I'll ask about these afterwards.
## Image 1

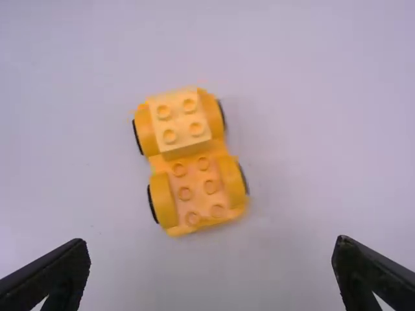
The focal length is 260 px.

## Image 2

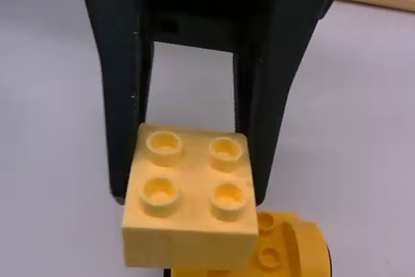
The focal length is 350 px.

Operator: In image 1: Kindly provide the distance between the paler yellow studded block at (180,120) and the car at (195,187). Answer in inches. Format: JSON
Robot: {"value_in": 1.7}
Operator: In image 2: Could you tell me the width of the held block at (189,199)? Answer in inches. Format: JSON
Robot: {"value_in": 1.2}
